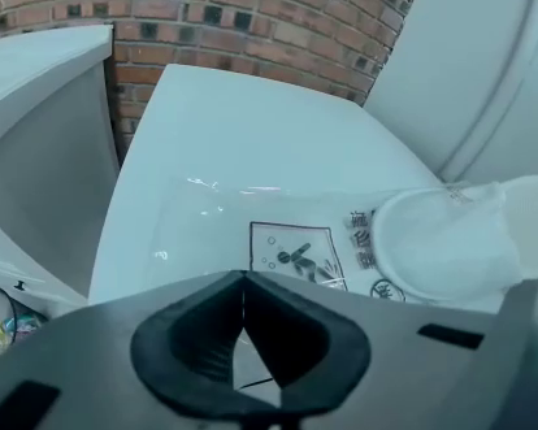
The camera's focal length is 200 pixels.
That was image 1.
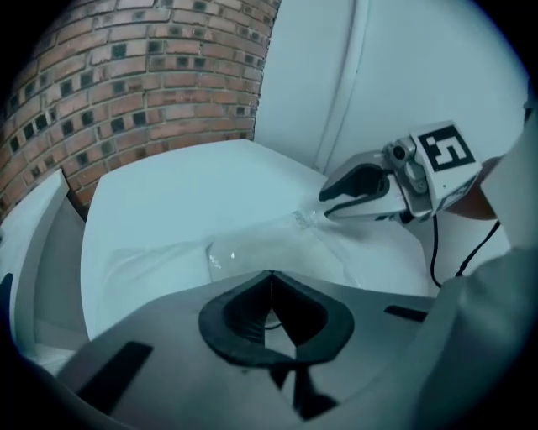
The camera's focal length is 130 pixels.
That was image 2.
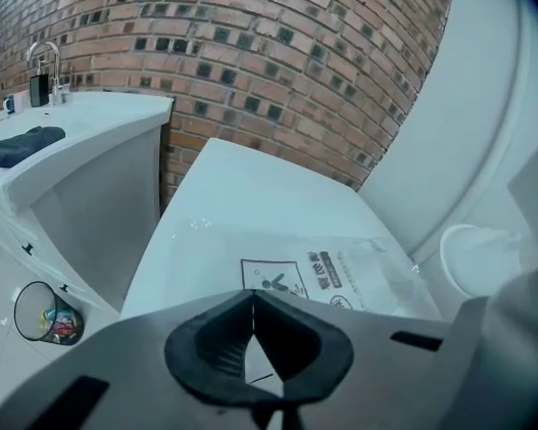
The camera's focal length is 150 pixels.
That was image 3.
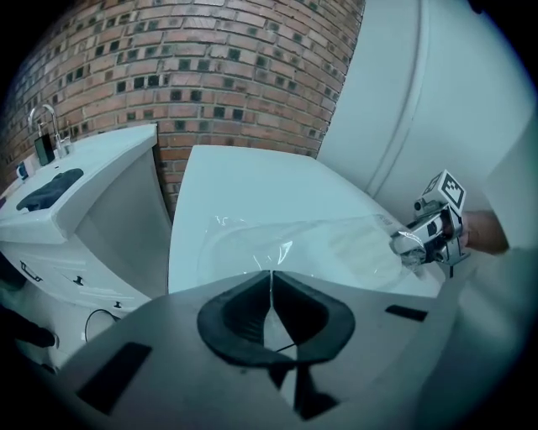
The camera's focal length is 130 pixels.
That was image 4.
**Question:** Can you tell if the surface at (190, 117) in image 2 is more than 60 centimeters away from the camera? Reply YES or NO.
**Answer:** NO

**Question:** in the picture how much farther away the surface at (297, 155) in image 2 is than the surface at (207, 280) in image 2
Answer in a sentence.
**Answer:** I'd say 38.2 centimeters.

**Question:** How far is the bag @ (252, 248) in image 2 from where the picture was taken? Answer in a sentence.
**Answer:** The camera is 15.5 centimeters from the bag @ (252, 248) in image 2.

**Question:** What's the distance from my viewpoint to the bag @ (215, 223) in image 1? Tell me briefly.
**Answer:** Roughly 14.4 centimeters from the viewpoint.

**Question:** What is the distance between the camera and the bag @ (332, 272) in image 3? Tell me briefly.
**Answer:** Close to 19.4 centimeters.

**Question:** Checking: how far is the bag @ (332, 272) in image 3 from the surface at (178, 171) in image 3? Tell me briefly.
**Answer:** Approximately 60.5 centimeters.

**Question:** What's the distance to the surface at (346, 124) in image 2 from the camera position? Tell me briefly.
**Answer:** Maybe 33.2 centimeters.

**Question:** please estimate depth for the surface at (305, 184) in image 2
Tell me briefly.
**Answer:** About 30.5 centimeters from the camera.

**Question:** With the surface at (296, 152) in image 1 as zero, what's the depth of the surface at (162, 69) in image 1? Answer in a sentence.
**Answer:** It's 13.9 centimeters deeper.

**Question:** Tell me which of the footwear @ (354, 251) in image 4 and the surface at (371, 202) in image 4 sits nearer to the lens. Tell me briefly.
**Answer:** The footwear @ (354, 251) in image 4, it seems.

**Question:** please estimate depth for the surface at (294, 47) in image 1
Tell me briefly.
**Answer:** Close to 43.0 centimeters.

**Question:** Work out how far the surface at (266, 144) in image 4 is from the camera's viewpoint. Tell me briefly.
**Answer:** Somewhere near 58.6 centimeters.

